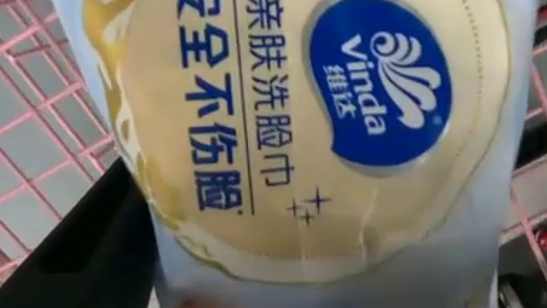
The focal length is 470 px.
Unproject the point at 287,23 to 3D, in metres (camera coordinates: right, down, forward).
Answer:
(0.002, -0.019, 0.069)

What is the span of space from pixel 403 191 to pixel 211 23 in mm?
40

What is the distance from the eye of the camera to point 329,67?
7.0 centimetres

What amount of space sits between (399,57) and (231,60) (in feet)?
0.083

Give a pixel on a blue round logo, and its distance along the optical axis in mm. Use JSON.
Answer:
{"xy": [339, 101], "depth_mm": 71}

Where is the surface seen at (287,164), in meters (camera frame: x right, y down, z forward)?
(0.002, 0.002, 0.075)

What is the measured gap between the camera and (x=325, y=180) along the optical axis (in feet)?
0.244

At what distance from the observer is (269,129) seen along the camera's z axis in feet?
0.241

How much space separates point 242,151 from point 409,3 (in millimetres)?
34

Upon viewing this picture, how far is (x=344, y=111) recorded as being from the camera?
0.071 m

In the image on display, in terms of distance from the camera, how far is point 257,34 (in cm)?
7.0

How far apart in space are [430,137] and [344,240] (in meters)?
0.022

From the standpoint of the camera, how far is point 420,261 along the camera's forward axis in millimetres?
79

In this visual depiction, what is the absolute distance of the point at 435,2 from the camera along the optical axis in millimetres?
67

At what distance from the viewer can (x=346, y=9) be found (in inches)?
2.66
